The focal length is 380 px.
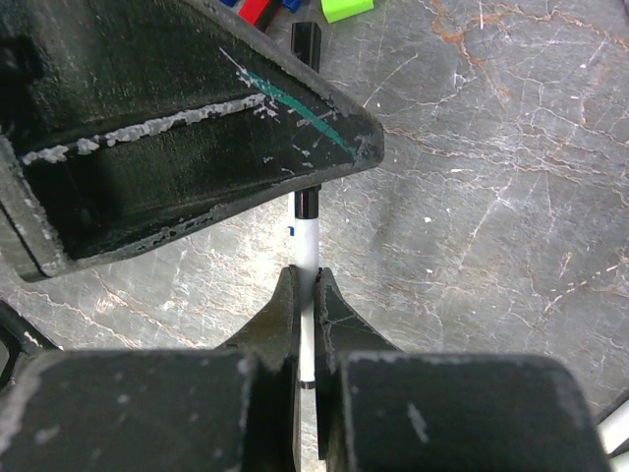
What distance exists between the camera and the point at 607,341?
175 millimetres

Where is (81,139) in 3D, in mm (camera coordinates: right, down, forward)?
(-45, -19, 73)

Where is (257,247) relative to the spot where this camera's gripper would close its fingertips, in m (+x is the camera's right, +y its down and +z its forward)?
(-0.030, -0.011, 0.069)

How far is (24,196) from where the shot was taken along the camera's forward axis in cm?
6.7

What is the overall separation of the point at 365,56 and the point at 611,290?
16.0cm

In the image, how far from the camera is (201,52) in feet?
0.253

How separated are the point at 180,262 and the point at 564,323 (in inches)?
8.21

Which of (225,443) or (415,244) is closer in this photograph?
(225,443)

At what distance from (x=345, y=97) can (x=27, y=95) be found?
0.064 m

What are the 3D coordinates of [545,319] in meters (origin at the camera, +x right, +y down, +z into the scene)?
(0.110, 0.039, 0.181)

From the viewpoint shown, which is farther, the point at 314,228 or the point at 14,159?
the point at 314,228

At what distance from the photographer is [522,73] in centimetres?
17.3

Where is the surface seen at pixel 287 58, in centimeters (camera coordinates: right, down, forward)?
(-0.6, -3.8, 8.2)

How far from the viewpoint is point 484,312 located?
0.188 metres

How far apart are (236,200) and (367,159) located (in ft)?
0.115

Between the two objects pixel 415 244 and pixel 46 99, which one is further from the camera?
pixel 415 244

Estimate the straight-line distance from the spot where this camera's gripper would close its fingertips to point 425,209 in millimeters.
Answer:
77

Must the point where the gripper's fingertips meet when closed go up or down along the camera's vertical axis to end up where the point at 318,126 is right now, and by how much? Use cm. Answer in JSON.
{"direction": "up", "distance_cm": 4.3}

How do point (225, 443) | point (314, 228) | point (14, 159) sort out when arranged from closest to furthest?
point (225, 443) < point (14, 159) < point (314, 228)

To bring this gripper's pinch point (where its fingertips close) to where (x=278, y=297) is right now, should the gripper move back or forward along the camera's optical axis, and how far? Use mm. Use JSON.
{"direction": "back", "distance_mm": 40}

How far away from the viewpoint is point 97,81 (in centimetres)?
7.3

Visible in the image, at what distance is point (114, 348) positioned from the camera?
25.9cm

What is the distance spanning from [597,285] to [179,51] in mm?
193

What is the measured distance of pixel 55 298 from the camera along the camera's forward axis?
0.872ft

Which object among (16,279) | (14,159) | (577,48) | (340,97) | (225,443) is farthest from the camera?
(16,279)

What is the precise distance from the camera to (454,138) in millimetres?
184

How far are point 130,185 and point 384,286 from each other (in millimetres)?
147
